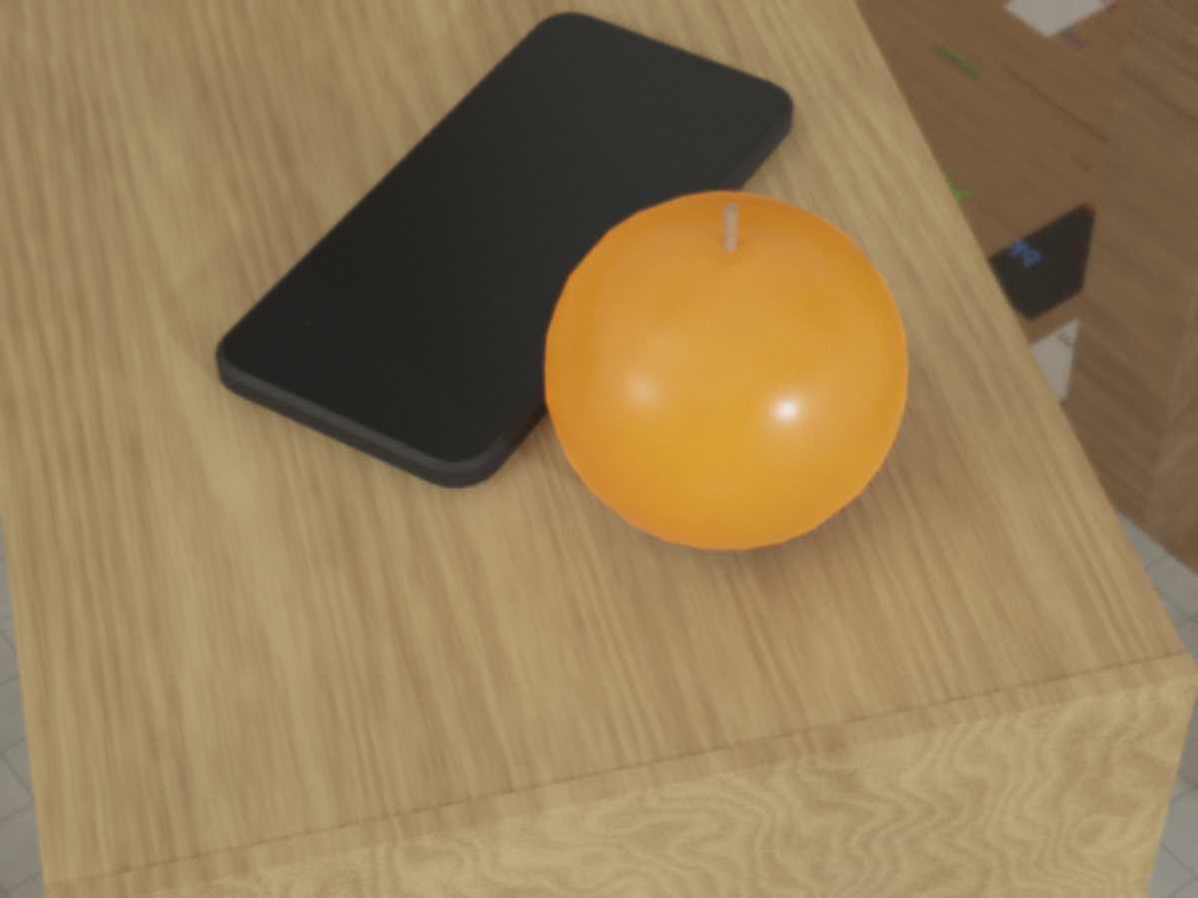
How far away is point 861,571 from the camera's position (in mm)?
541

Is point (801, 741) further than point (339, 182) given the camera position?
No

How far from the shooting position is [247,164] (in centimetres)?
63.2

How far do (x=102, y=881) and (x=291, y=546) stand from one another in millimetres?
88

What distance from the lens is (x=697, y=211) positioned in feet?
1.702

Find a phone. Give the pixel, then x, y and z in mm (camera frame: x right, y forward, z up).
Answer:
(492, 244), at (-24, 599, 47)

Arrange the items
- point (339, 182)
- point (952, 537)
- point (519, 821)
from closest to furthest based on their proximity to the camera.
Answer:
point (519, 821) → point (952, 537) → point (339, 182)

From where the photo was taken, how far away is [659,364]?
1.642 feet

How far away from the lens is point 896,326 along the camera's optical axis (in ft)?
1.708

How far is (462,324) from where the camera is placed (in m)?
0.581

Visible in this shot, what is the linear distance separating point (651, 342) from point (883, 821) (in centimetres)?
11.1

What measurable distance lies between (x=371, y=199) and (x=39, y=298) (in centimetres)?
8.0

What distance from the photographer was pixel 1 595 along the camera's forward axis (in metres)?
0.962

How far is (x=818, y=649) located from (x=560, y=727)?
5.5 centimetres

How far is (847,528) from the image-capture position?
54.9cm

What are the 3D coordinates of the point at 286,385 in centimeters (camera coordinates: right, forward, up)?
(-6.8, 56.9, 1.4)

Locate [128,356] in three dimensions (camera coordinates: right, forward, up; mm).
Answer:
(-106, 587, 21)
